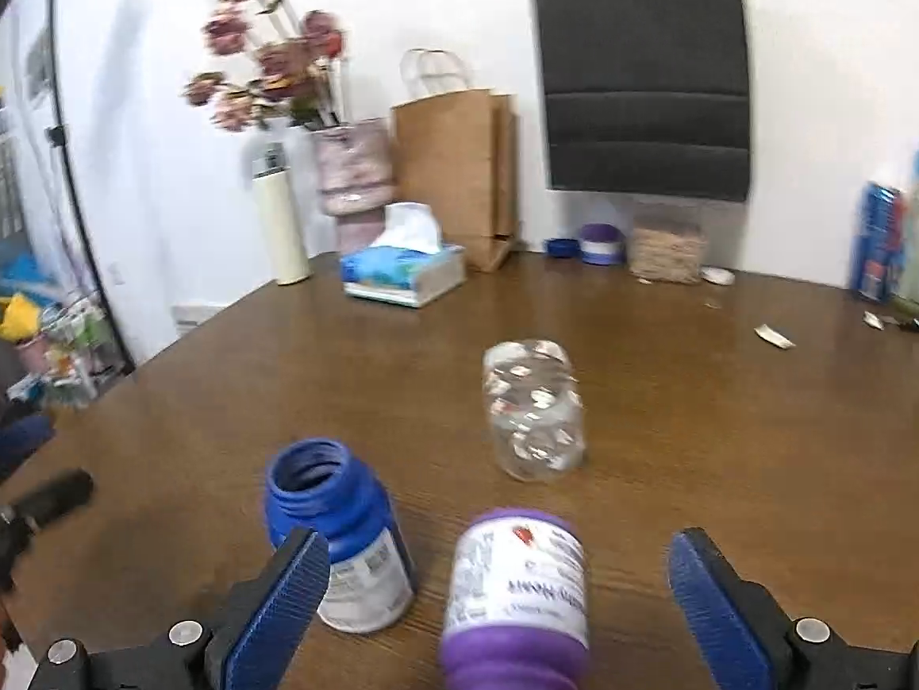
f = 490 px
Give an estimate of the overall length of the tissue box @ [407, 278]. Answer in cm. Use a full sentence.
At full length, the tissue box @ [407, 278] measures close to 16.7 centimetres.
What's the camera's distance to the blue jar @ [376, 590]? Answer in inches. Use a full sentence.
In camera coordinates, the blue jar @ [376, 590] has a depth of 8.6 inches.
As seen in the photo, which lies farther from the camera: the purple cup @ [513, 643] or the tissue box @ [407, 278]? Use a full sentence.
Given the purple cup @ [513, 643] and the tissue box @ [407, 278], the farther one from the lens is the tissue box.
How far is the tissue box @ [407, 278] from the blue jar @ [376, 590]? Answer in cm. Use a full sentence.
The direct distance between the tissue box @ [407, 278] and the blue jar @ [376, 590] works out to 42.4 centimetres.
